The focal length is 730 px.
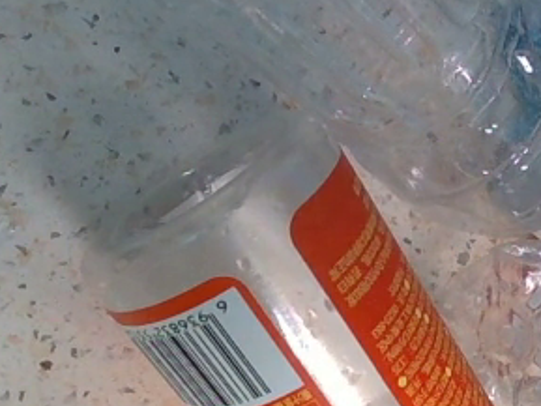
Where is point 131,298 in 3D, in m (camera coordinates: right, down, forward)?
(-0.025, 0.017, 0.134)

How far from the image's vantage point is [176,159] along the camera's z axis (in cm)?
18.9

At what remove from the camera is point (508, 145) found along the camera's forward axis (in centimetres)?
16.3

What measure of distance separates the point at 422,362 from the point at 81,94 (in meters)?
0.101

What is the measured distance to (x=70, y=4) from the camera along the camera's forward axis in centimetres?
18.2

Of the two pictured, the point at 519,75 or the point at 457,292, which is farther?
the point at 457,292

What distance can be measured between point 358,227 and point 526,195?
58mm

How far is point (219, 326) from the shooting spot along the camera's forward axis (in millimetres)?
130

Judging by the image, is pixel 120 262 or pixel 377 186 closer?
pixel 120 262

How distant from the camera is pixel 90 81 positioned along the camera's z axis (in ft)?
0.597

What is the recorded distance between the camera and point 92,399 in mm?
174

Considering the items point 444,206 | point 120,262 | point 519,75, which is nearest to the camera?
point 120,262

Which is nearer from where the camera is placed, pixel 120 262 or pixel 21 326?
pixel 120 262

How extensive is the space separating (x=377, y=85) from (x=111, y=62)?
7.0 centimetres

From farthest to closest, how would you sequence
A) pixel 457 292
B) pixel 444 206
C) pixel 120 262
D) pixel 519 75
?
1. pixel 457 292
2. pixel 444 206
3. pixel 519 75
4. pixel 120 262

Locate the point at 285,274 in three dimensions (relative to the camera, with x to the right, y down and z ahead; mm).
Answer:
(3, 13, 129)

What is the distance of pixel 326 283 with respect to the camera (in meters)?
0.132

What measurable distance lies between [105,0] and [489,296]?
121 millimetres

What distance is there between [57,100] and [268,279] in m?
0.079

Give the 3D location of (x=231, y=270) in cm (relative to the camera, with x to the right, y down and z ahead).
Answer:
(-0.7, 1.2, 12.8)

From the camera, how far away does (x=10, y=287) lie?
0.557 feet

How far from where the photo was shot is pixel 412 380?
141mm

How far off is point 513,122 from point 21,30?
0.113 m
